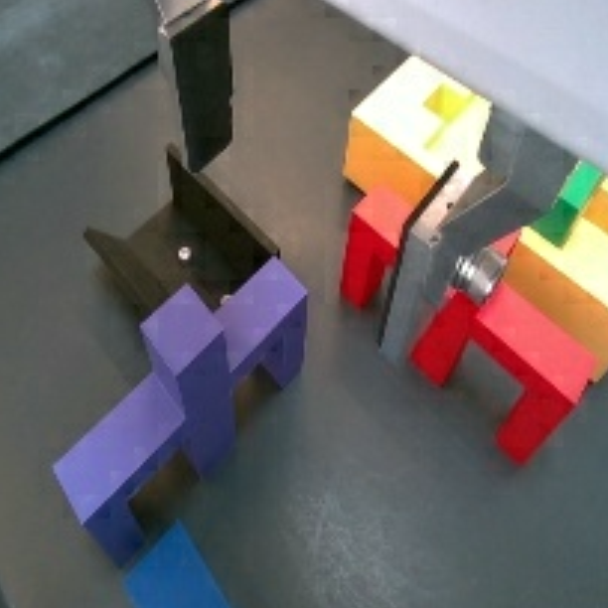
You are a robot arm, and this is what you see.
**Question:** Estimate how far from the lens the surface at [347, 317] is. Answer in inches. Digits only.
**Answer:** 14.1

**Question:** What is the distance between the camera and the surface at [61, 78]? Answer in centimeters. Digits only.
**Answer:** 45.7

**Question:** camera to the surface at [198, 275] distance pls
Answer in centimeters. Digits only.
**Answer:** 35.9

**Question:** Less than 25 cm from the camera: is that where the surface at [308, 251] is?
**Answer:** Nope

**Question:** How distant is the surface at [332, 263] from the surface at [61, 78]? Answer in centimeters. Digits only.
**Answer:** 31.5

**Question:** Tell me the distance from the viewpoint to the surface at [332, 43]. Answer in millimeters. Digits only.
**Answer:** 523

